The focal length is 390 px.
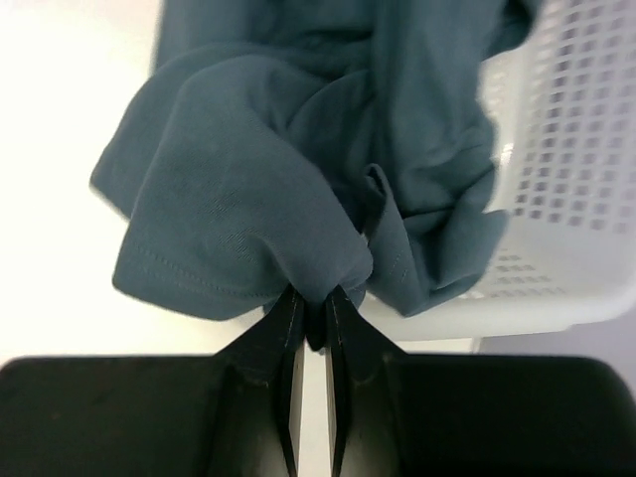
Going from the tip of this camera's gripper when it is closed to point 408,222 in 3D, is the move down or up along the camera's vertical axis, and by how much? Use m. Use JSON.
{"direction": "up", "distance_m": 0.028}

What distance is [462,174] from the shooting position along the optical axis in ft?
0.666

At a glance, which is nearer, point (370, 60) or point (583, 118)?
point (370, 60)

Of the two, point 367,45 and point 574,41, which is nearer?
point 367,45

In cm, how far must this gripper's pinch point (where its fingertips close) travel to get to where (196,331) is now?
15.0

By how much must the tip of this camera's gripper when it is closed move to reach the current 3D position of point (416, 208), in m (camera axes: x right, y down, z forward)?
(0.053, -0.036, 0.052)

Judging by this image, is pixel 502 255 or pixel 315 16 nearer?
pixel 315 16

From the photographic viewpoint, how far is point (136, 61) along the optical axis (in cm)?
22.6

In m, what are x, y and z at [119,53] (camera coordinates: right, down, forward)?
(-0.112, -0.106, 0.223)

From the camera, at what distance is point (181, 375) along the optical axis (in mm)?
33

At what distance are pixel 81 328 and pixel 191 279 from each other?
173 mm

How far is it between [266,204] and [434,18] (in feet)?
0.378

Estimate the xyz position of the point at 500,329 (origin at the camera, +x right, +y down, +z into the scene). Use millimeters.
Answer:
(99, 49, 207)

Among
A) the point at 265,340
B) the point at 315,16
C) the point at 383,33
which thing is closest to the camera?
the point at 265,340

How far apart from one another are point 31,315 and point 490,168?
28.2 cm

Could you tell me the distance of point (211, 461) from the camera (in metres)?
0.037

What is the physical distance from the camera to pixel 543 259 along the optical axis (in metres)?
0.269

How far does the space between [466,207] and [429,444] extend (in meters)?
0.185

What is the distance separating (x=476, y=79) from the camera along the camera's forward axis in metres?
0.182

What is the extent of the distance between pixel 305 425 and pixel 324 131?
0.747ft

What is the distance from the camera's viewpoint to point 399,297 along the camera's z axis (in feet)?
0.603

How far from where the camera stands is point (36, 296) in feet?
0.770

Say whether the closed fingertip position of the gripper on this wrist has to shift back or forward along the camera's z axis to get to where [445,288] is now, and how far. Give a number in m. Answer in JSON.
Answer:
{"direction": "forward", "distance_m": 0.048}

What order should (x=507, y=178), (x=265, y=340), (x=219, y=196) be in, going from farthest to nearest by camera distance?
(x=507, y=178) → (x=219, y=196) → (x=265, y=340)

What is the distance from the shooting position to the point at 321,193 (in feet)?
0.416

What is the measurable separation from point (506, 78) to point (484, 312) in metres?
0.191

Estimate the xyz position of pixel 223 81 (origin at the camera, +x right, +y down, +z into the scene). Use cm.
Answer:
(-3.0, -5.1, 12.9)
